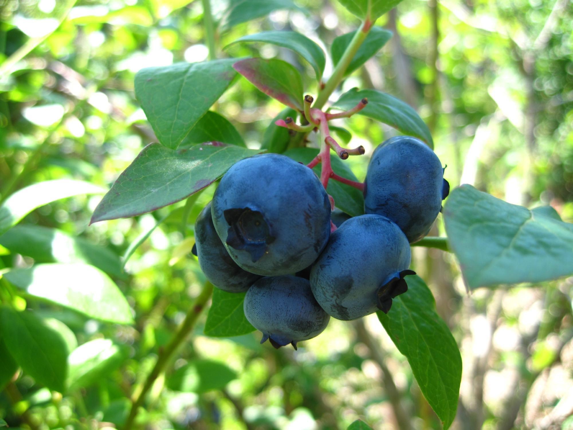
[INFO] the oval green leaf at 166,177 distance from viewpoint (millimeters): 84
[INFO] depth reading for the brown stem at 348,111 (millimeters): 100
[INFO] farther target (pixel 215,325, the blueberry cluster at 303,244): pixel 215,325
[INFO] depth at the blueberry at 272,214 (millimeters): 79
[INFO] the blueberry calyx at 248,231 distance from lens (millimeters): 81
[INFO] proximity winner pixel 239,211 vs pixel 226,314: pixel 239,211
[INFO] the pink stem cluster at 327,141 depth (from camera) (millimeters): 94
